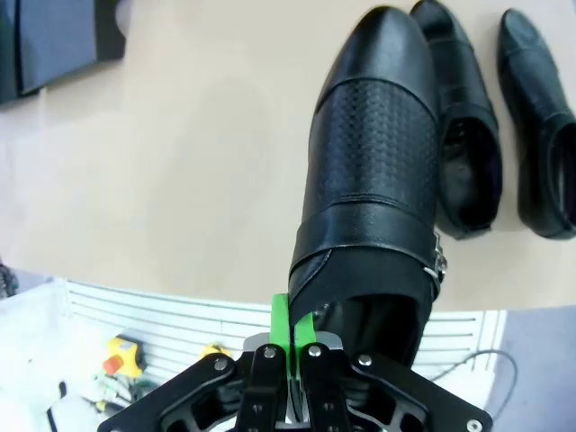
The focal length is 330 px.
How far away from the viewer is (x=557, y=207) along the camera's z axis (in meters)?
0.24

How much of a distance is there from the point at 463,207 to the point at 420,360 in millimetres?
345

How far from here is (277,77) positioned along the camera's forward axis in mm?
377

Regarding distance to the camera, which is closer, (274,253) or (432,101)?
(432,101)

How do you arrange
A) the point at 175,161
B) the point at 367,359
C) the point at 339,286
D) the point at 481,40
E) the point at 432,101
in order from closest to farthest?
1. the point at 367,359
2. the point at 339,286
3. the point at 432,101
4. the point at 481,40
5. the point at 175,161

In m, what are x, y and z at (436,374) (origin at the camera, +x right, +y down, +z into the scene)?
(0.270, 0.283, 0.516)

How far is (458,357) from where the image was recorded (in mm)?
503

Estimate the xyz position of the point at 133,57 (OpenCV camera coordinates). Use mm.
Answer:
(-238, -250, 418)

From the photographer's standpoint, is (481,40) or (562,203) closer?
(562,203)

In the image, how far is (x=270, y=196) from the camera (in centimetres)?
40.4

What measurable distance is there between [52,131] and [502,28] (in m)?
0.72

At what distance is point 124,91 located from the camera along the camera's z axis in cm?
43.1

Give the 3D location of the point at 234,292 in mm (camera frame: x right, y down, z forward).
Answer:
(-75, 97, 437)

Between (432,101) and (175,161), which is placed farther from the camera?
(175,161)

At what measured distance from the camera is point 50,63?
0.38m

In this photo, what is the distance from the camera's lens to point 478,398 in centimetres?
49.2

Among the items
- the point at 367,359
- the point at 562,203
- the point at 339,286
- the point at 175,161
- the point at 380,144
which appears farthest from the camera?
the point at 175,161

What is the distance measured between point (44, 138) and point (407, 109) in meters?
0.64

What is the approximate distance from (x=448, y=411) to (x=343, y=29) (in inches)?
15.61

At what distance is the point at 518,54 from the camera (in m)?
0.27

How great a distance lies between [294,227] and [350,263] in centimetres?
27.9

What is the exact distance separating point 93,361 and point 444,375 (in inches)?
30.39

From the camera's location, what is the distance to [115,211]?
0.47 meters
